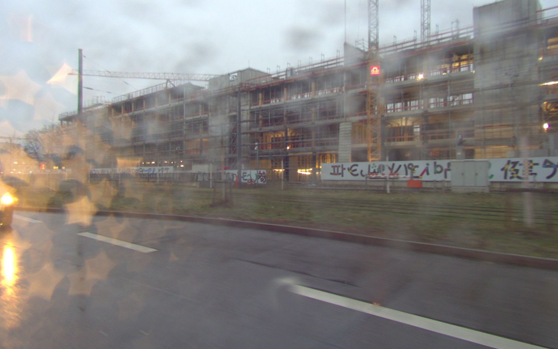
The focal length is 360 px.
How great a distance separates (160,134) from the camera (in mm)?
78112

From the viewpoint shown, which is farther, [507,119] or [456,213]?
[507,119]

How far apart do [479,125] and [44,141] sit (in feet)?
138

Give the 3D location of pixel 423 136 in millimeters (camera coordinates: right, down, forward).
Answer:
(17381, -4478, 44658)

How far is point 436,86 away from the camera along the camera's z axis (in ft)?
150

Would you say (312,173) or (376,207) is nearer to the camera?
(376,207)

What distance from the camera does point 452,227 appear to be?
9556 mm

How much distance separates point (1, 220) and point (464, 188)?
24905 millimetres

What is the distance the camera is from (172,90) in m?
77.2

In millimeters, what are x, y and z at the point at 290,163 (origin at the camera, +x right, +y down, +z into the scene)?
(1891, -1760, 58918)

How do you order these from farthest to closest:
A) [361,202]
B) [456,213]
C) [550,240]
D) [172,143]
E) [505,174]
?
[172,143], [505,174], [361,202], [456,213], [550,240]

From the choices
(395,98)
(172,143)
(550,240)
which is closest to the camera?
(550,240)

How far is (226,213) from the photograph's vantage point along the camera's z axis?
40.3 feet

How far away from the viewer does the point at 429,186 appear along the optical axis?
3738 cm

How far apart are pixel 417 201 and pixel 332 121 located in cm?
3382

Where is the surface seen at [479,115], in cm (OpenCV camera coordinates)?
(2195, -626, 4066)

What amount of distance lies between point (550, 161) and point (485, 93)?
39.8ft

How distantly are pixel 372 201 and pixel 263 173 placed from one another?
35802 millimetres

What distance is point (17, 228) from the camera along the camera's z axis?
9.39m

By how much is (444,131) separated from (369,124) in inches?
326

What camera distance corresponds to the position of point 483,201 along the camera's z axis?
63.5 feet

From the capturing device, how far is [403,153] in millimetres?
54222

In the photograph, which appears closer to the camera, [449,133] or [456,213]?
[456,213]
